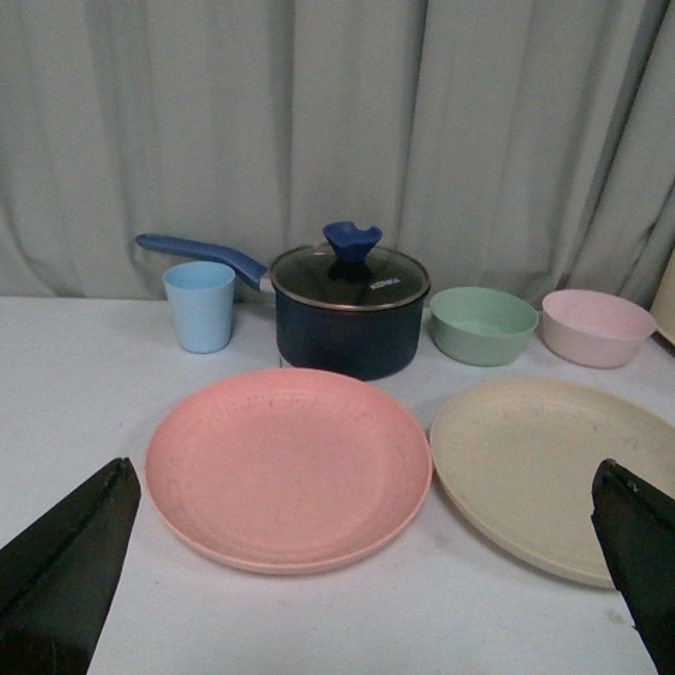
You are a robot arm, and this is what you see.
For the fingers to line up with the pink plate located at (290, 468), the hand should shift 2cm left.
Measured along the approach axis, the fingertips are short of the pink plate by 27cm.
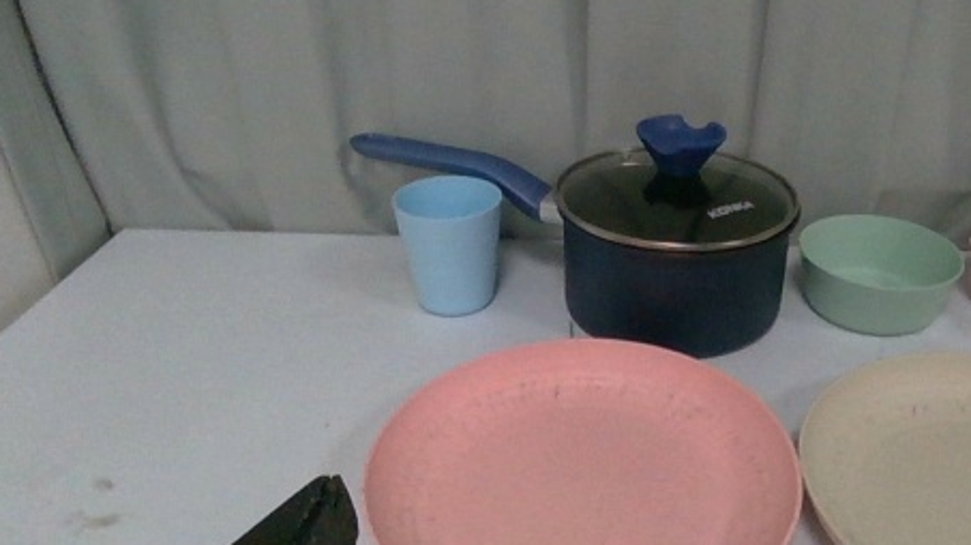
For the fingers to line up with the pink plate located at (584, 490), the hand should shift 2cm left.
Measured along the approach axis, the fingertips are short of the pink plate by 27cm.
